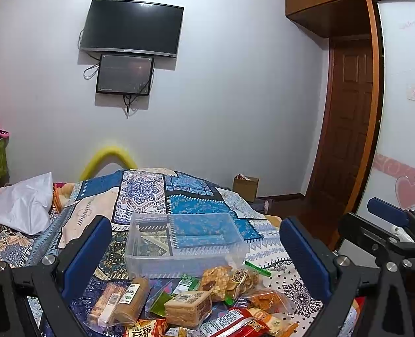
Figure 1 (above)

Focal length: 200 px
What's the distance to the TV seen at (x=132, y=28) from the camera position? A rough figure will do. 1.1 m
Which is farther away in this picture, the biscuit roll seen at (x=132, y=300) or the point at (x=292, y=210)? the point at (x=292, y=210)
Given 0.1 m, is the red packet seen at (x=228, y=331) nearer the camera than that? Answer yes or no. no
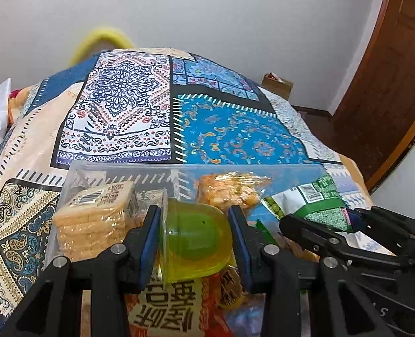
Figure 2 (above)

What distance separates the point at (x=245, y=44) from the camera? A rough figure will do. 1.2 m
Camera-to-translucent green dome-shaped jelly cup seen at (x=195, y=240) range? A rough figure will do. 0.1 m
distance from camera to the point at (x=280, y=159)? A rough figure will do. 0.3 m
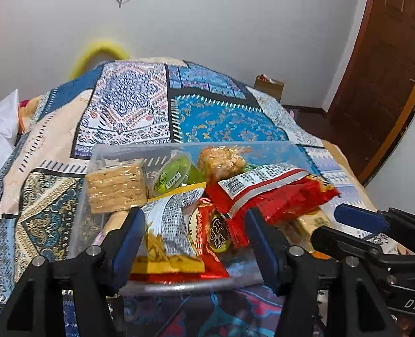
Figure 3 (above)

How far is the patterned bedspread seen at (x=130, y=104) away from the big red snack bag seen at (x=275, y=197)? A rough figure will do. 0.3 m
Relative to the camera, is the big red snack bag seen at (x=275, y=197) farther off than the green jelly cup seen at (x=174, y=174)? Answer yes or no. no
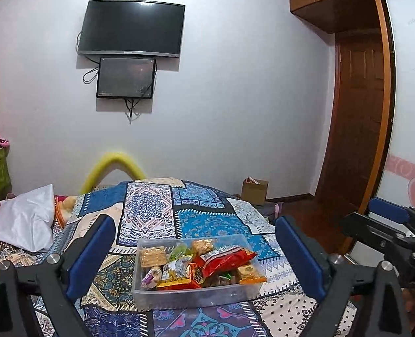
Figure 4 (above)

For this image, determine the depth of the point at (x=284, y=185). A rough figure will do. 2.1 m
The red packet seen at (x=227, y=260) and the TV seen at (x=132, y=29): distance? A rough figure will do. 1.4 m
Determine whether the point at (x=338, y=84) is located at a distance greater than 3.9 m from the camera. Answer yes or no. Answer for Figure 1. no
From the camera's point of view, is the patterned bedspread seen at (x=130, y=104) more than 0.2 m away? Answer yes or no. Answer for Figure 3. yes
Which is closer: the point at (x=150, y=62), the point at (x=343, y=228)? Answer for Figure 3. the point at (x=343, y=228)
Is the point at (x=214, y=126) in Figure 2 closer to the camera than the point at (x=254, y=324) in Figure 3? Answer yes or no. no
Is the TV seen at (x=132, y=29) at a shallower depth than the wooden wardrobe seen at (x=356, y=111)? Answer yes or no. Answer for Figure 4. yes
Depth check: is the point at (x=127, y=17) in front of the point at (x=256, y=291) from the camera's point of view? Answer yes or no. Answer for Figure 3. no
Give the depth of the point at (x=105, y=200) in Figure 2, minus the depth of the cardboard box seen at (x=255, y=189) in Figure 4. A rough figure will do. -1.4 m
